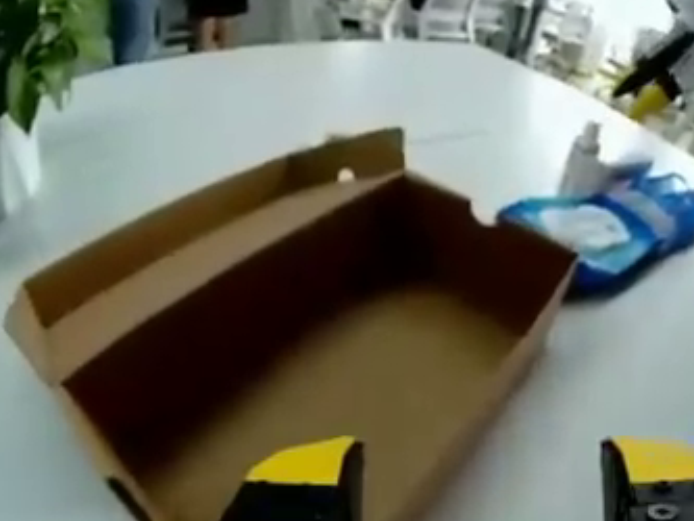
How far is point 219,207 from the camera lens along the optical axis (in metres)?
0.398

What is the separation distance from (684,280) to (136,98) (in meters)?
0.891

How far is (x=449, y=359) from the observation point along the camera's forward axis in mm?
305

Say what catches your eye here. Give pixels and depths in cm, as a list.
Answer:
- brown cardboard shoe box [315,346]: 31.4 cm
- small white bottle [586,157]: 43.2 cm

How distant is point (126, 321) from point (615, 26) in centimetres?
543.8

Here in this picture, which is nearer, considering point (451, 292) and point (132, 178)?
point (451, 292)

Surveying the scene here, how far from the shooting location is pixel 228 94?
716 mm

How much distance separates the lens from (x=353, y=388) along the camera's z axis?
0.287 metres

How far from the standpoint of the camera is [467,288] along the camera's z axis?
342mm

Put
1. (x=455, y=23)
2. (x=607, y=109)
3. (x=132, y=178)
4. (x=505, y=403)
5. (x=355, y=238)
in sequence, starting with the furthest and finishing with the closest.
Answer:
1. (x=455, y=23)
2. (x=607, y=109)
3. (x=132, y=178)
4. (x=355, y=238)
5. (x=505, y=403)

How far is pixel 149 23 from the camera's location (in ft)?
7.413

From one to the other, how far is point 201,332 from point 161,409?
0.056m

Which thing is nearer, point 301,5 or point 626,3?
point 301,5

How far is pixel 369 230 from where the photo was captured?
338 millimetres

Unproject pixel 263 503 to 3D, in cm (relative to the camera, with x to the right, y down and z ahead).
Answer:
(-2.1, 5.0, 8.2)

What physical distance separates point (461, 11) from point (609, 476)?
3.275 metres

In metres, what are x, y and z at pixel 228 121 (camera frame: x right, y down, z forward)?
(-0.187, -0.198, 0.623)

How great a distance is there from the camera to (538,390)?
28.4 cm
